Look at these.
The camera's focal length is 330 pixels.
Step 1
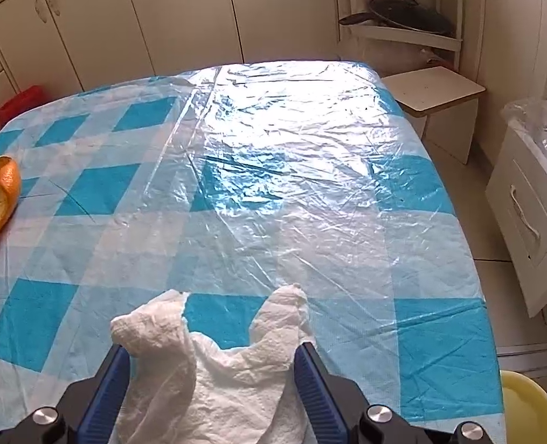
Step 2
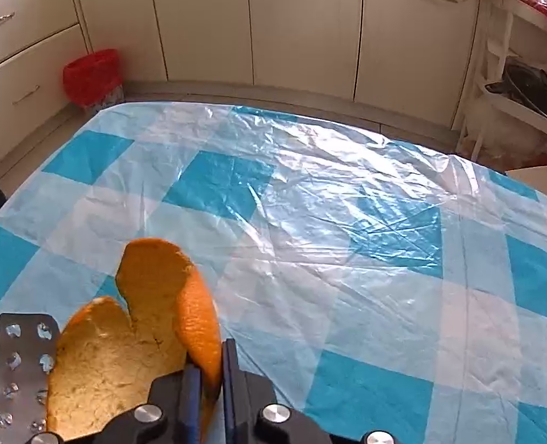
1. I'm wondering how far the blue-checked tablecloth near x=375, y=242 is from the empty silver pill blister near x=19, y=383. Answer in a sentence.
The empty silver pill blister near x=19, y=383 and the blue-checked tablecloth near x=375, y=242 sit about 7.6 inches from each other.
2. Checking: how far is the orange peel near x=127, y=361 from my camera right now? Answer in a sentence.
The depth of the orange peel near x=127, y=361 is 4.1 inches.
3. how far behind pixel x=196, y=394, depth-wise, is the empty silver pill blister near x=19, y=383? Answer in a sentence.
From the viewpoint, the empty silver pill blister near x=19, y=383 is farther than pixel x=196, y=394 by approximately 1.0 inches.
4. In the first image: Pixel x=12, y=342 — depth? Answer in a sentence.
Pixel x=12, y=342 appears at a camera distance of 5.3 inches.
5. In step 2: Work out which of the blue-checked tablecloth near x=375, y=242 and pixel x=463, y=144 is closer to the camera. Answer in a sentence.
Between the blue-checked tablecloth near x=375, y=242 and pixel x=463, y=144, the lens is nearest to the blue-checked tablecloth near x=375, y=242.
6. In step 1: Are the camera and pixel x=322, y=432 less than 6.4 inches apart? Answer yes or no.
yes
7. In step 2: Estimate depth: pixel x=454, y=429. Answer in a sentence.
Measured from the camera, pixel x=454, y=429 is 4.2 inches away.
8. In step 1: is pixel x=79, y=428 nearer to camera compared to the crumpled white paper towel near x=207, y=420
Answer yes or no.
yes
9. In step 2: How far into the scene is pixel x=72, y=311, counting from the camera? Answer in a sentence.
The distance between the lens and pixel x=72, y=311 is 5.3 inches.
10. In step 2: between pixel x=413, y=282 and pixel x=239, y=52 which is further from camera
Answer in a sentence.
Of pixel x=413, y=282 and pixel x=239, y=52, the more remote from the camera is pixel x=239, y=52.
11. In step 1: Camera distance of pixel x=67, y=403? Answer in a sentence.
The image puts pixel x=67, y=403 at a depth of 2.6 inches.
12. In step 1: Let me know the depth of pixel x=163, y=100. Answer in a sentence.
Pixel x=163, y=100 appears at a camera distance of 12.4 inches.
